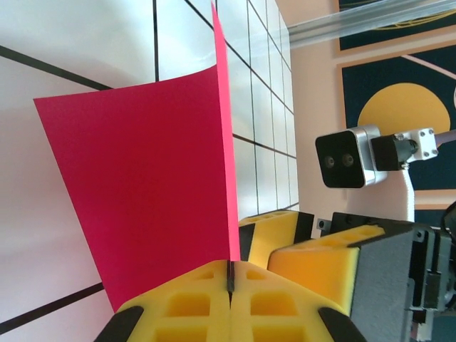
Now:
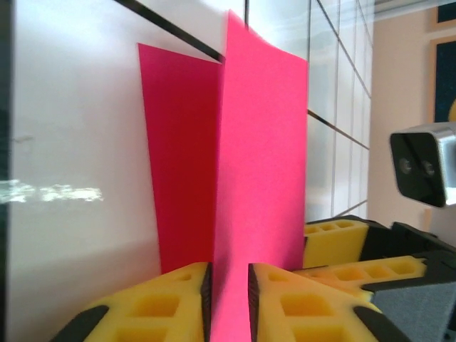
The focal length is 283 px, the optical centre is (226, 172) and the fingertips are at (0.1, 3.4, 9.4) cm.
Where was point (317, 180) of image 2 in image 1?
[246, 191]
